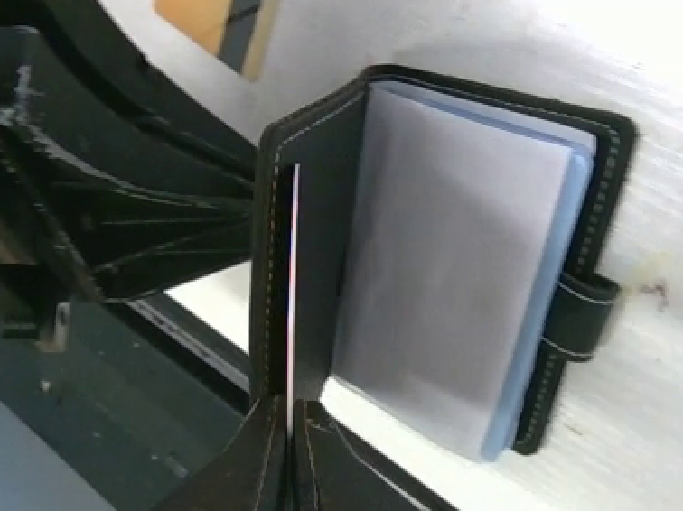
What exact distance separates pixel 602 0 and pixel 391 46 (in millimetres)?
59

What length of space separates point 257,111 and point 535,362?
0.411 ft

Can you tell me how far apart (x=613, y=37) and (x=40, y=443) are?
405mm

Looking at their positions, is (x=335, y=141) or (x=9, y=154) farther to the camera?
(x=335, y=141)

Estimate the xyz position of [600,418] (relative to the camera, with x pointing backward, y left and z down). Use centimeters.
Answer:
(-20.3, -7.4, 4.7)

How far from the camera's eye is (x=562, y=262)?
18.3 centimetres

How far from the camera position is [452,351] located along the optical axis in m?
0.204

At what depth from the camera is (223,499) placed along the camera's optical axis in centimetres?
8.6

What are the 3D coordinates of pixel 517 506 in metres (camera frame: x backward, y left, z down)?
(-0.229, -0.058, 0.082)

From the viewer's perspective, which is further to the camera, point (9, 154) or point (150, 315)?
point (150, 315)

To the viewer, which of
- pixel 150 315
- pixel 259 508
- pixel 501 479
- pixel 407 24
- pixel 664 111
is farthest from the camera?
pixel 150 315

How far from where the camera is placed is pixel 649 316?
18.8cm

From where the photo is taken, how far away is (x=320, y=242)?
0.625 feet

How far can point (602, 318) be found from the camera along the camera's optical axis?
18.3cm

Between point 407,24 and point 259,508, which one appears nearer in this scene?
point 259,508

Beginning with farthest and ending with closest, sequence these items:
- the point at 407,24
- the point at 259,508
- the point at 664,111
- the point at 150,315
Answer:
the point at 150,315 > the point at 407,24 > the point at 664,111 > the point at 259,508

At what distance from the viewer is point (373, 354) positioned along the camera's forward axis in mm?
224

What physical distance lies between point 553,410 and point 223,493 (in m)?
0.149

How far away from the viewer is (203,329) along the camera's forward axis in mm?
308

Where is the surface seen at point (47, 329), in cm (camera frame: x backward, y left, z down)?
(-20.3, 8.6, 2.2)

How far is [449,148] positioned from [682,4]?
2.36 inches

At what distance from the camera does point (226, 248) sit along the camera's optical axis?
22.3 centimetres

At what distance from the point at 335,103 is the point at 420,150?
0.032 meters
